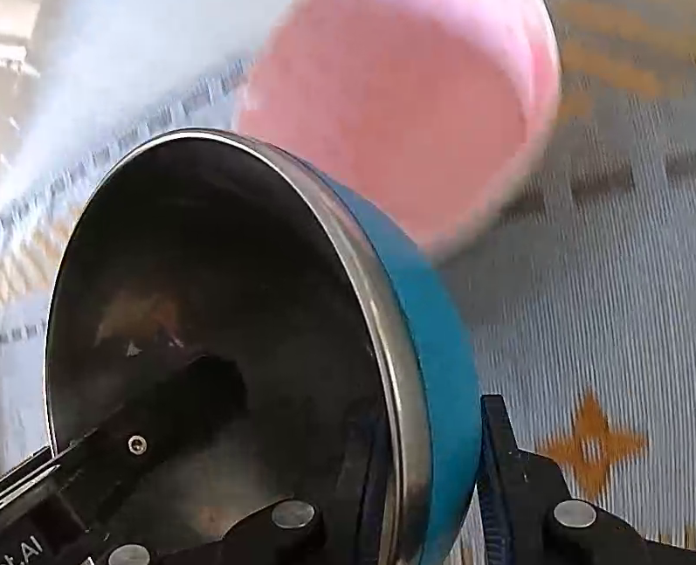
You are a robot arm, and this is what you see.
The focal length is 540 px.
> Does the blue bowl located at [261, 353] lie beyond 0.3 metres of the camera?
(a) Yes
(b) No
(b) No
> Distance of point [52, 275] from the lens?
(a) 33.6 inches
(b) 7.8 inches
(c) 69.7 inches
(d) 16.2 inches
(d) 16.2 inches
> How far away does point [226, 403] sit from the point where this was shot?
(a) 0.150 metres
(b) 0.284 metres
(a) 0.150 metres
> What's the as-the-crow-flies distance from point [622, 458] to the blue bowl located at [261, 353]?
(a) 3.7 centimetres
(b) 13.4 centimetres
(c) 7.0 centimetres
(b) 13.4 centimetres
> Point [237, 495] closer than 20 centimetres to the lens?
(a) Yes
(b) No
(a) Yes
